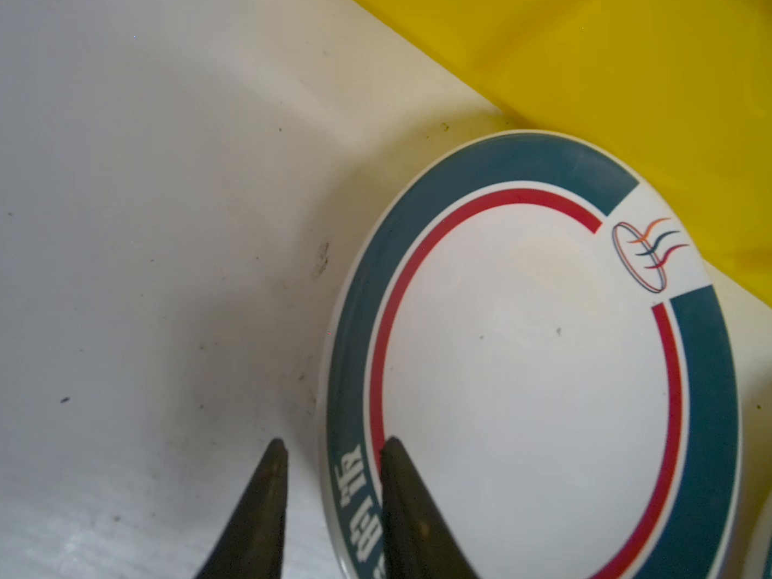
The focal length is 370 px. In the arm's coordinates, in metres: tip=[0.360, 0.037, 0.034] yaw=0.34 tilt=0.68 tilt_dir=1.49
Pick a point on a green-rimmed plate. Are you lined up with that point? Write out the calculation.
Green-rimmed plate: pixel (525, 380)
Where the gripper would land, going straight down: (319, 447)
Gap right in the image ≈ 0.084 m
Gap up in the image ≈ 0.010 m
Image right, in the arm's axes = (cos(yaw), sin(yaw)) = (cos(0.34), sin(0.34)) = (0.943, 0.333)
Image up, in the arm's axes = (-sin(yaw), cos(yaw)) = (-0.333, 0.943)
Move = gap right * image right + gap up * image up = 0.084 * (0.943, 0.333) + 0.010 * (-0.333, 0.943) = (0.076, 0.037) m
Goal = tip + move = (0.360, 0.037) + (0.076, 0.037) = (0.436, 0.074) m
Length of the move = sqrt(0.076^2 + 0.037^2) = 0.085 m
Lined up (within 0.02 m)? 0.085 >= 0.02, so no
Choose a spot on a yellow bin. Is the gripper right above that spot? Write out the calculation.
Yellow bin: pixel (633, 40)
Where the gripper would land, going straight down: (319, 447)
Gap right in the image ≈ 0.083 m
Gap up in the image ≈ 0.108 m
Image right, in the arm's axes = (cos(yaw), sin(yaw)) = (cos(0.34), sin(0.34)) = (0.943, 0.333)
Image up, in the arm's axes = (-sin(yaw), cos(yaw)) = (-0.333, 0.943)
Move = gap right * image right + gap up * image up = 0.083 * (0.943, 0.333) + 0.108 * (-0.333, 0.943) = (0.042, 0.129) m
Goal = tip + move = (0.360, 0.037) + (0.042, 0.129) = (0.402, 0.166) m
Length of the move = sqrt(0.042^2 + 0.129^2) = 0.136 m
Lined up (within 0.02 m)? 0.136 >= 0.02, so no
